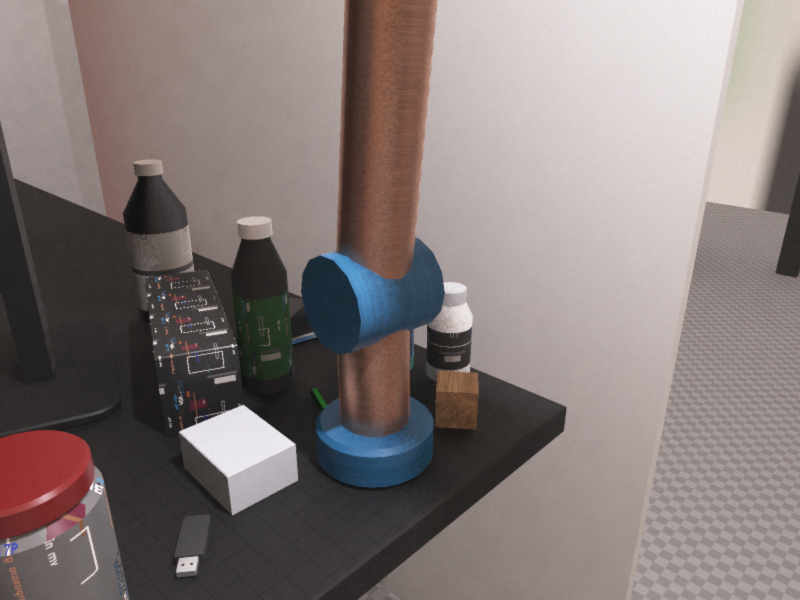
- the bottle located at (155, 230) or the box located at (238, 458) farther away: the bottle
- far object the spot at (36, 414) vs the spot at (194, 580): the spot at (36, 414)
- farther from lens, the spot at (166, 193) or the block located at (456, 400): the spot at (166, 193)
